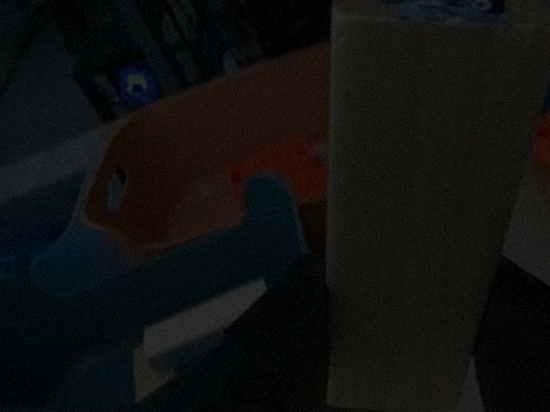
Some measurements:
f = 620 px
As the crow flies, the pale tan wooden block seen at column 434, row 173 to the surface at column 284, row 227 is 29.0 cm.
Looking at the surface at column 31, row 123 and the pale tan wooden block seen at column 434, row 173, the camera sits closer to the pale tan wooden block seen at column 434, row 173.
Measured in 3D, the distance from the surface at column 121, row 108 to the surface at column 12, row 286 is 194.7 cm.
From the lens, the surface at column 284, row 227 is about 36.1 cm away.
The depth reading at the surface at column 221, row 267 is 39.2 cm.
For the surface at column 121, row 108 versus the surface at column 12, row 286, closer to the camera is the surface at column 12, row 286.
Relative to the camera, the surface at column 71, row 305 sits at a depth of 40.3 cm.
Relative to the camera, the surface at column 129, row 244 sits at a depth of 40.8 cm.
